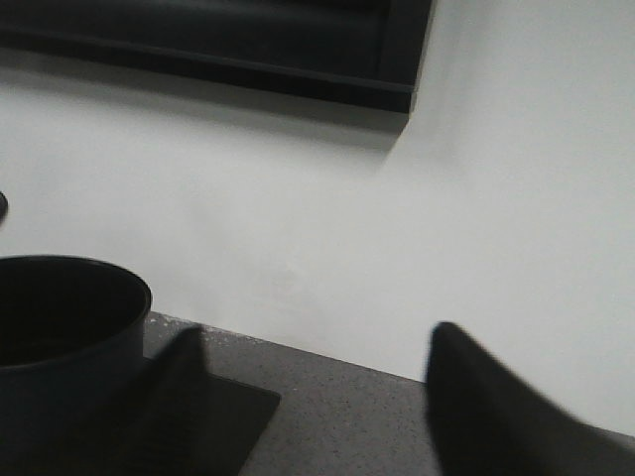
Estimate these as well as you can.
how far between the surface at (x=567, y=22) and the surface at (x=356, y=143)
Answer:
My estimate is 225mm.
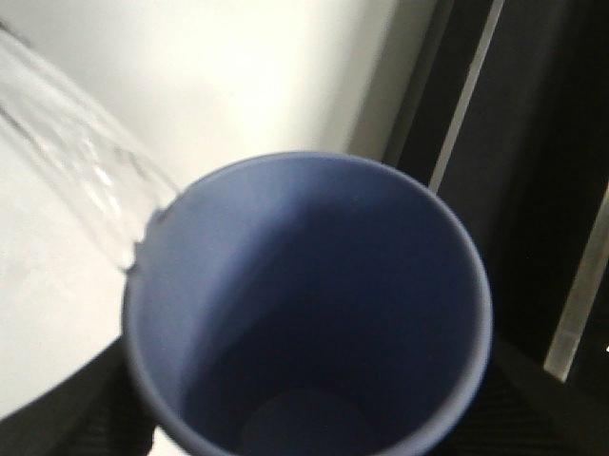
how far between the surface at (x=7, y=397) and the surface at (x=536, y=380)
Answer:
My estimate is 376mm.
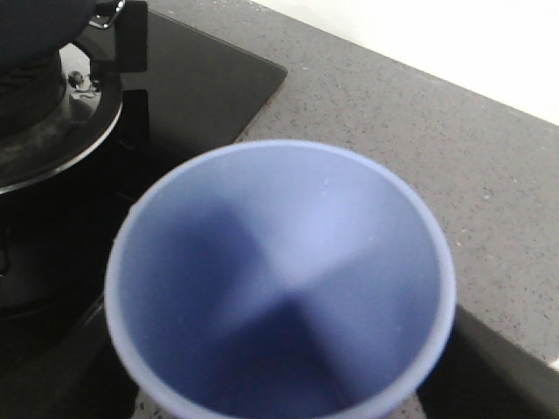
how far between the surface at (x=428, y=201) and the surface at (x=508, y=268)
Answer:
My estimate is 65mm.
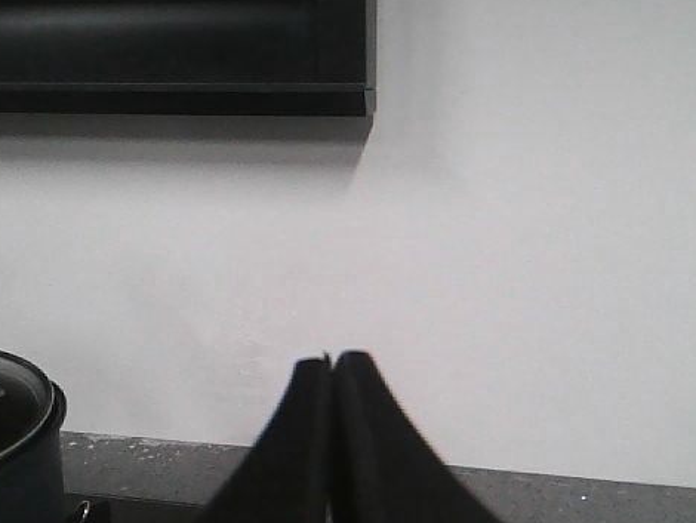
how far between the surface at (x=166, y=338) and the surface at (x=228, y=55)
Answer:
My estimate is 263mm.
